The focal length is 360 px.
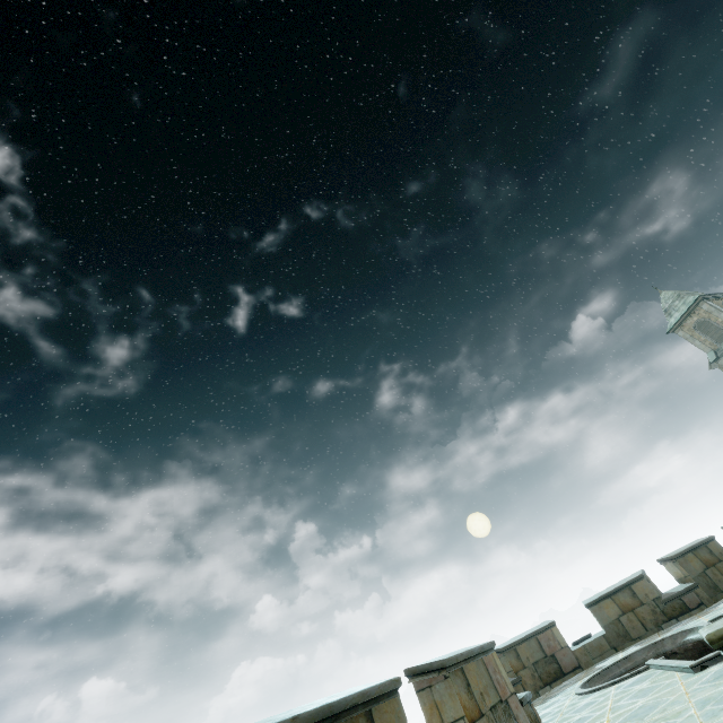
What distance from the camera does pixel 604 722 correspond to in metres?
5.55

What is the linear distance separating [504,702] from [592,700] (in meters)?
3.25

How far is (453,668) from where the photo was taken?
17.0 ft

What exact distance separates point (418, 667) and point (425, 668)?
0.10 m

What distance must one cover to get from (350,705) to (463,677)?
282cm

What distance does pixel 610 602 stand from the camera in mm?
12562

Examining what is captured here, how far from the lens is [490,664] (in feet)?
20.1

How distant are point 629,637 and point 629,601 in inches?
41.6

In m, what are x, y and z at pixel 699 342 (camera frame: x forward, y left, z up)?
(44.69, -41.82, 2.30)

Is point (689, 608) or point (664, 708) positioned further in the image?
point (689, 608)

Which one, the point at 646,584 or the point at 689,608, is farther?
the point at 646,584

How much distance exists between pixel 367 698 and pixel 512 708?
153 inches

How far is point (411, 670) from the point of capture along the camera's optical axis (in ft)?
16.9

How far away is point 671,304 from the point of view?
1882 inches

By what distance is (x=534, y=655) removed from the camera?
39.9 feet

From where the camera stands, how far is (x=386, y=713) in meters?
3.70

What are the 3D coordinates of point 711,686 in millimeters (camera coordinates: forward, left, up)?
(4727, -4571, -4247)

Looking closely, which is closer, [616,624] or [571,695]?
[571,695]

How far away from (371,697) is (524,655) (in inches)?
471

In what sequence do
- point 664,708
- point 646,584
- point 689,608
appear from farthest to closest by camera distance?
point 646,584 > point 689,608 > point 664,708

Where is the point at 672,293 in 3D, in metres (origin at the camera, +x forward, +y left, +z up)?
(47.88, -41.22, 9.05)

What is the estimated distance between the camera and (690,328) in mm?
45406

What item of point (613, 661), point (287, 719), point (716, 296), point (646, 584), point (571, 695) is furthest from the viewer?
point (716, 296)
